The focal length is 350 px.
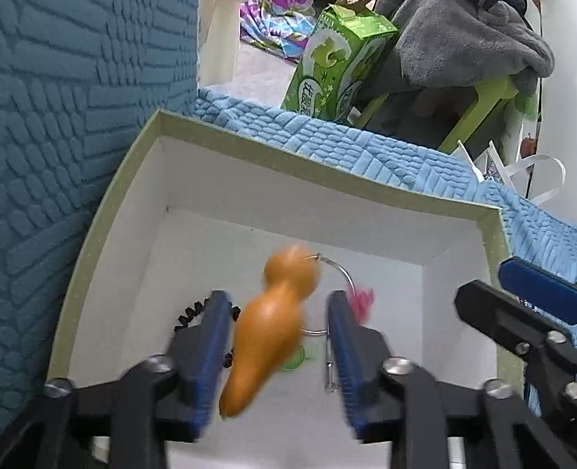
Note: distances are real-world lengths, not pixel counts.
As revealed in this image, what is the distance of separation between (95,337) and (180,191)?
12.4 cm

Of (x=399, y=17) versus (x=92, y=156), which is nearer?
(x=92, y=156)

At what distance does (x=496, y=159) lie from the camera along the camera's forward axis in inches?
25.52

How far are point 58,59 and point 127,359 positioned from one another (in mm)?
188

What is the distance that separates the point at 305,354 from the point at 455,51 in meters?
0.617

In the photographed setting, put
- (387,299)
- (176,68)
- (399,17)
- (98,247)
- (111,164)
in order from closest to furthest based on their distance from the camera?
(98,247) → (111,164) → (176,68) → (387,299) → (399,17)

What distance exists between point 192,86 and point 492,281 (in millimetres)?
297

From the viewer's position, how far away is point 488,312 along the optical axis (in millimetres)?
117

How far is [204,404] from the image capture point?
71mm

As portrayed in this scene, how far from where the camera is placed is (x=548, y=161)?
26.46 inches

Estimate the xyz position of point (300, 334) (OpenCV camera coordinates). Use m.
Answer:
(0.004, 0.032, 0.108)

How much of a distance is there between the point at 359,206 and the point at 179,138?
118mm

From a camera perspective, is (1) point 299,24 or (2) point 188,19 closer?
(2) point 188,19

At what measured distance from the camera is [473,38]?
20.17 inches

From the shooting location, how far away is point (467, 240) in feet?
0.765

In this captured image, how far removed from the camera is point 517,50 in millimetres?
468

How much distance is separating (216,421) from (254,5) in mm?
1210

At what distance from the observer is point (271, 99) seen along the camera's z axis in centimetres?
92.0

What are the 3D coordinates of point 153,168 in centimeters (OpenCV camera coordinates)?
(-8.2, -3.9, 19.4)

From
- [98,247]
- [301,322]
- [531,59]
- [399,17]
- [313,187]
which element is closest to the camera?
[301,322]

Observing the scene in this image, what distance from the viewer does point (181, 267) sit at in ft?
0.807

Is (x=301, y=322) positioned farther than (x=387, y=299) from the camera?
No

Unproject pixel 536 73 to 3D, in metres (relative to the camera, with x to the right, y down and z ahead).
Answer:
(0.509, -0.314, 0.504)
